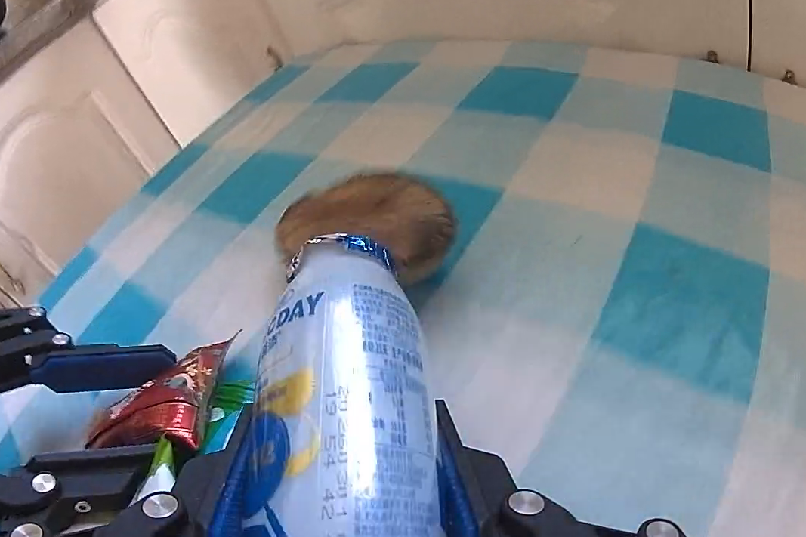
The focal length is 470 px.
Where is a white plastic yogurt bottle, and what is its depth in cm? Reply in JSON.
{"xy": [340, 531], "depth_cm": 7.2}
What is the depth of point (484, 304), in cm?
14.9
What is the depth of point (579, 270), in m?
0.143
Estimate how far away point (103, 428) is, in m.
0.140
